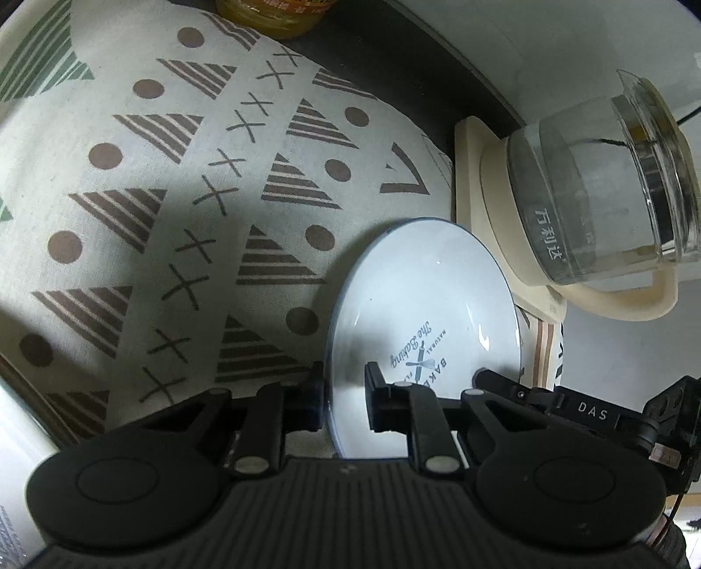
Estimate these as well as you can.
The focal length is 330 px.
The distance between the lens and the spot at pixel x=254, y=149 is 156 mm.
From where the picture was taken, the spot at pixel x=364, y=106 is about 200 mm away.
Looking at the spot at pixel x=604, y=345 and the spot at pixel x=156, y=99, the camera sits closer to the spot at pixel x=156, y=99.
Going straight from the spot at pixel x=156, y=99 to the spot at pixel x=364, y=106 covers 136 mm.
From where the picture was taken, the spot at pixel x=91, y=274 is about 106 mm away.
Looking at the spot at pixel x=440, y=88 and the spot at pixel x=145, y=271, the one further back is the spot at pixel x=440, y=88.
